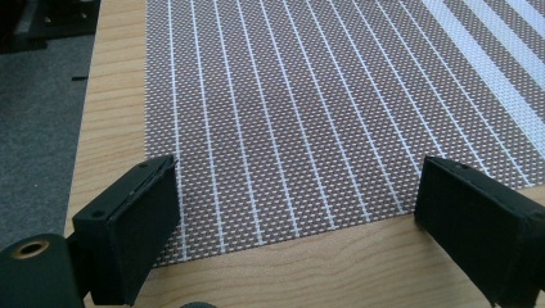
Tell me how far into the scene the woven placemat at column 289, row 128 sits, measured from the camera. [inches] About 4.6 in
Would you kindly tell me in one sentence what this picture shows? The picture shows a striped woven placemat on a light wooden table, seen between the two black fingers of a gripper.
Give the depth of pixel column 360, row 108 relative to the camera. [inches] About 4.8 in
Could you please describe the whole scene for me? A woven placemat with a brown and white pattern and pale stripes lies on a light wooden table. Two black gripper fingers reach in from the lower left and lower right, and nothing appears to be held between them. Grey flooring can be seen beyond the table's edge on the left.
